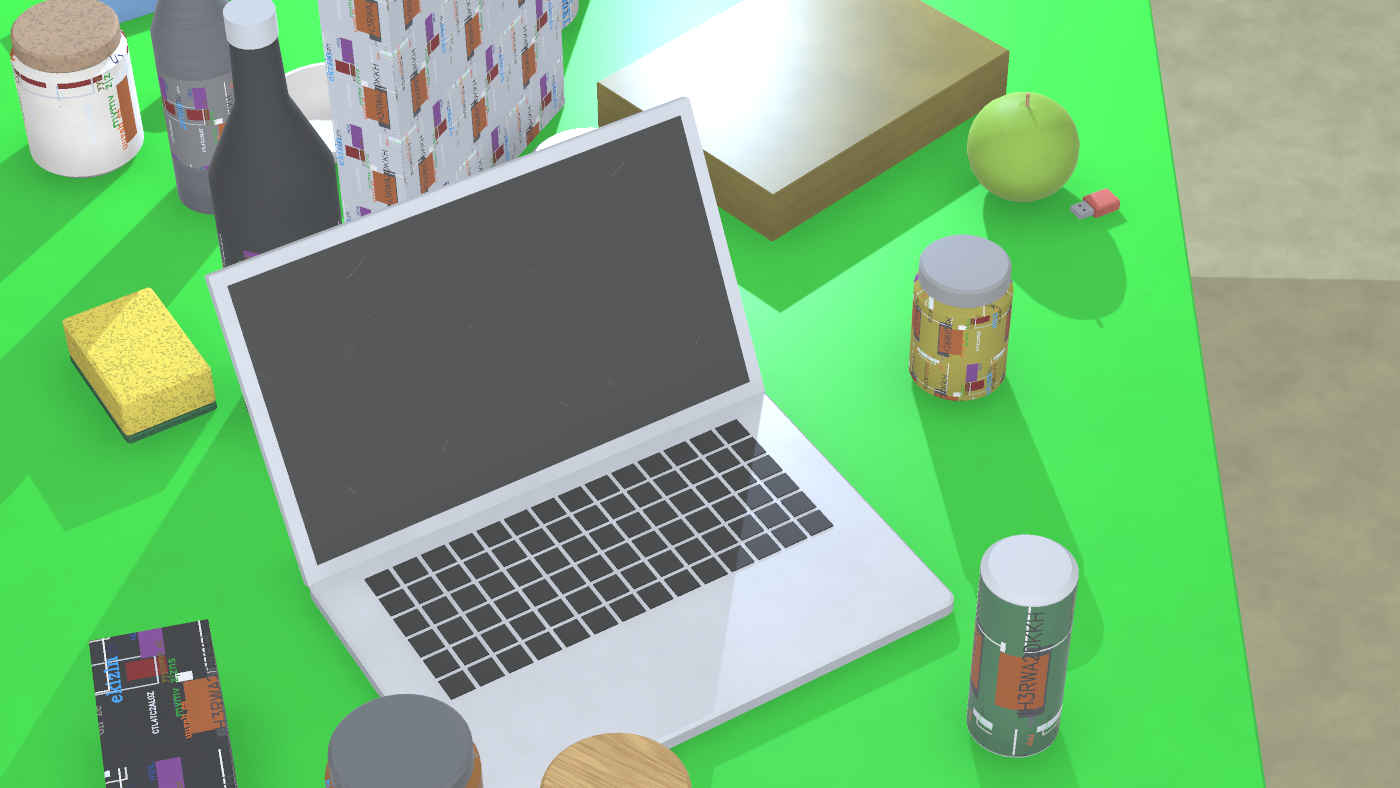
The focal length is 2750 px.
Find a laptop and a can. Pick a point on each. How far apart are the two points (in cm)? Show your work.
Laptop: at (556, 455), depth ≈ 170.2 cm
Can: at (1021, 644), depth ≈ 148.7 cm
Difference across the image ≈ 28.0 cm
Depth difference = 170.2 − 148.7 = 21.5 cm
Distance = √(difference across the image² + depth difference²) = √(28.0² + 21.5²) = 35.3 cm
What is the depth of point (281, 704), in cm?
158.9
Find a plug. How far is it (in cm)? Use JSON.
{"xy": [1096, 204], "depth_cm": 190.6}
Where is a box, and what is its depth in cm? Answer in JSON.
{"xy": [812, 96], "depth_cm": 194.4}
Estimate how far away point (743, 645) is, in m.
1.604
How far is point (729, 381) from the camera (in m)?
1.750
